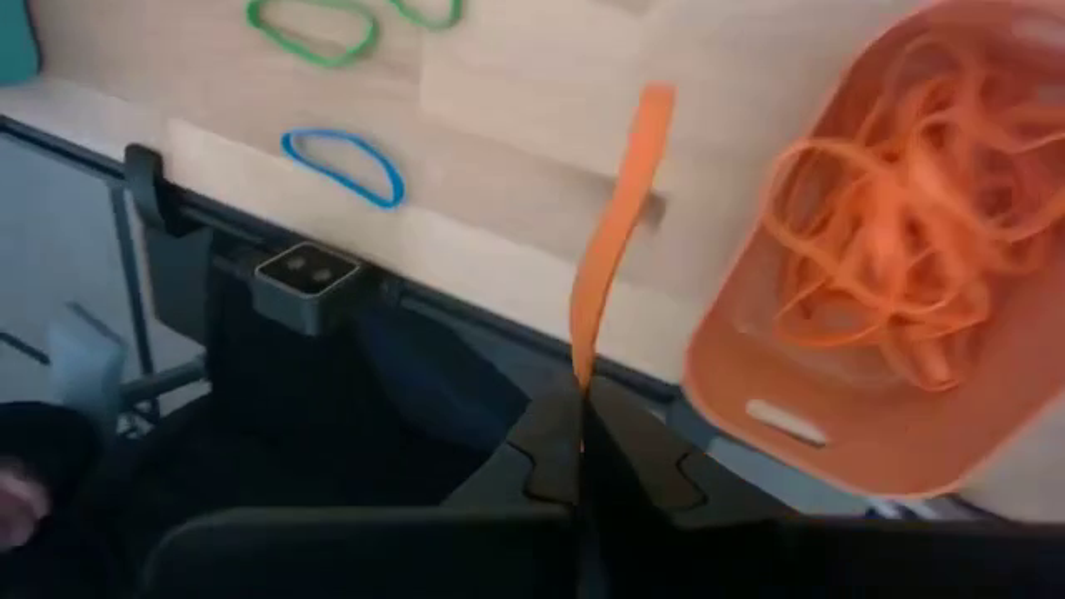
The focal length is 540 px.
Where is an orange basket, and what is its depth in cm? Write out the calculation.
Location: (901, 250)
Opposite edges: (875, 40), (875, 493)
Size in pixels = 493 − 40 = 453 px
True size ≈ 15.9 cm
Distance = focal length × true size / size in pixels = 540 × 15.9 / 453 = 19.0 cm
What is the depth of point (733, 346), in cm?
23.4
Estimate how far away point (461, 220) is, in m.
0.284
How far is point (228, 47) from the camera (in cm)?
29.4
